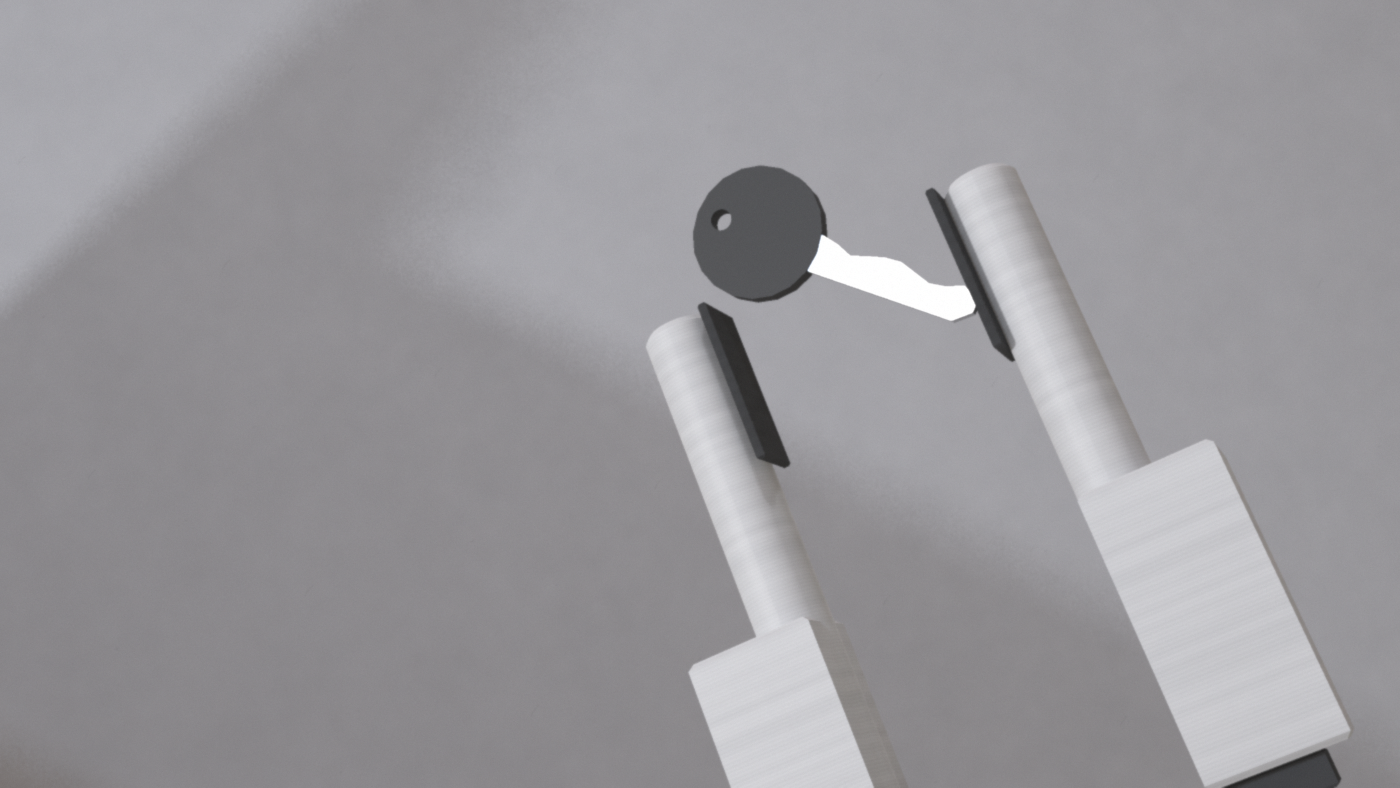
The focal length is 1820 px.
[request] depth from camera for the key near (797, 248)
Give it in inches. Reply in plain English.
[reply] About 12.9 inches.
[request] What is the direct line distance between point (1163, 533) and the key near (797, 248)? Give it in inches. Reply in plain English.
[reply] Close to 3.3 inches.
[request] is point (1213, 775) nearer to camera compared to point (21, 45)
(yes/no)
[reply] Yes.
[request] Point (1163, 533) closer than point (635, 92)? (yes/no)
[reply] Yes.
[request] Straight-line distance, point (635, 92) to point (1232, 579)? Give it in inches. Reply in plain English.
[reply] My estimate is 47.1 inches.
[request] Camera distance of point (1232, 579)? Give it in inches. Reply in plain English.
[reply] 11.2 inches or so.
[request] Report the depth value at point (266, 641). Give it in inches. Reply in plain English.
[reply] Depth: 51.7 inches.
